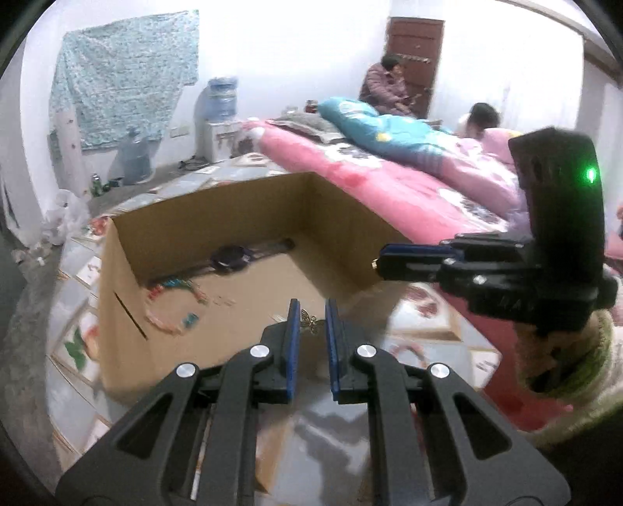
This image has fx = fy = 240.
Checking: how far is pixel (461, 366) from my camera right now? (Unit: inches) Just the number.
9.4
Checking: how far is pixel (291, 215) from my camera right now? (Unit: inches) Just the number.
15.1
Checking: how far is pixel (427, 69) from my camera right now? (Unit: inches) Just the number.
79.7
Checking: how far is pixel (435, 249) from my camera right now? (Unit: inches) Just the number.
5.5
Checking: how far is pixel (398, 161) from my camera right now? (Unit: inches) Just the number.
28.5
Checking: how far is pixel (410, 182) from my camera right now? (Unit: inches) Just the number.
23.8
